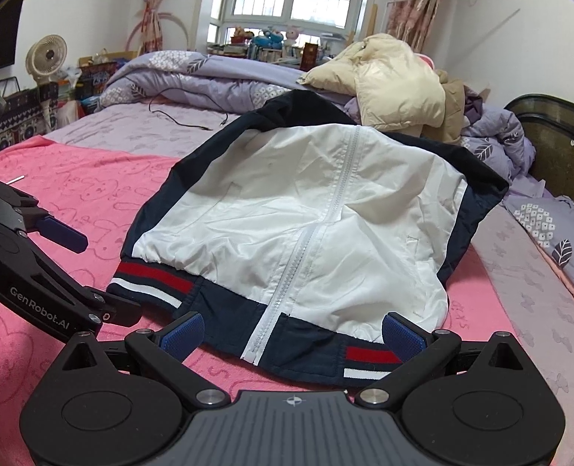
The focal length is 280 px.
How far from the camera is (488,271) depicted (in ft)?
1.31

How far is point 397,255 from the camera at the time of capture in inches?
12.91

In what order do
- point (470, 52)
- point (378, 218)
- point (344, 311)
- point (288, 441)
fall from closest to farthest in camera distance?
1. point (288, 441)
2. point (344, 311)
3. point (378, 218)
4. point (470, 52)

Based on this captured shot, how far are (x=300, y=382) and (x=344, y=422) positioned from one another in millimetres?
171

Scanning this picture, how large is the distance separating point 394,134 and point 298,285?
292 mm

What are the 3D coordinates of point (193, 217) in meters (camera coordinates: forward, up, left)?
(0.340, 0.021, 0.118)

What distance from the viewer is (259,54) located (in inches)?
98.81

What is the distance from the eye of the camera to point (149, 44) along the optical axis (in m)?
1.88

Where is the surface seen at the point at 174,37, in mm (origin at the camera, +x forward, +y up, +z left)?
(1936, 1803, 1034)

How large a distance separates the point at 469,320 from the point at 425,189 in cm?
18.8

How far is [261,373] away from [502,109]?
1148 mm

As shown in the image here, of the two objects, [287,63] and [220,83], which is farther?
[287,63]

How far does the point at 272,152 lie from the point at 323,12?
3.04m

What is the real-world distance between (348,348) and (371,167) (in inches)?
9.69

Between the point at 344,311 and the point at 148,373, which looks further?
the point at 344,311

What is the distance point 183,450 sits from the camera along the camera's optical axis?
1.42 inches

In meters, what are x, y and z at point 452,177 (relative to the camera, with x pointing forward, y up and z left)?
(0.350, 0.084, -0.239)

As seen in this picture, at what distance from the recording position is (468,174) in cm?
35.6

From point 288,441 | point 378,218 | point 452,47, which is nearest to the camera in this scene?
point 288,441

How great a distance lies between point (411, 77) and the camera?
700mm

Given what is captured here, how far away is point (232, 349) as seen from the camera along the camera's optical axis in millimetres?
202

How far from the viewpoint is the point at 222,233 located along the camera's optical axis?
0.26 metres

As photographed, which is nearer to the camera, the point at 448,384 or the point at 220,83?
the point at 448,384
